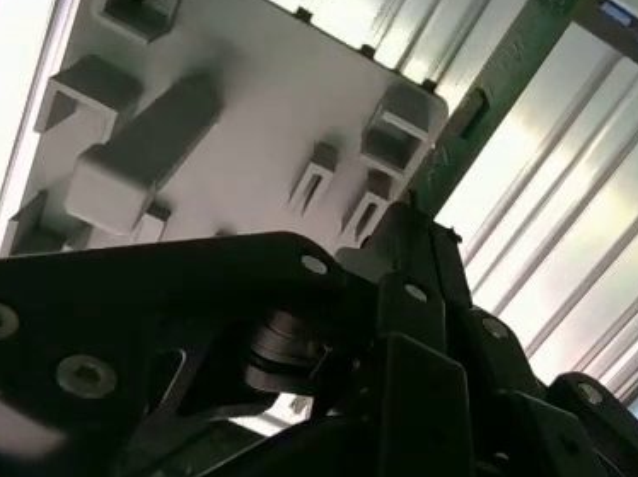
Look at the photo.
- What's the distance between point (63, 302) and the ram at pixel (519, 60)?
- 12.2 centimetres
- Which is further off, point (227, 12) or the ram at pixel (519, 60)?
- Point (227, 12)
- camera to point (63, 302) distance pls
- 8.5 centimetres
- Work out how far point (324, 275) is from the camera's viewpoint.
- 11.6 centimetres
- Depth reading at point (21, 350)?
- 7.5 centimetres
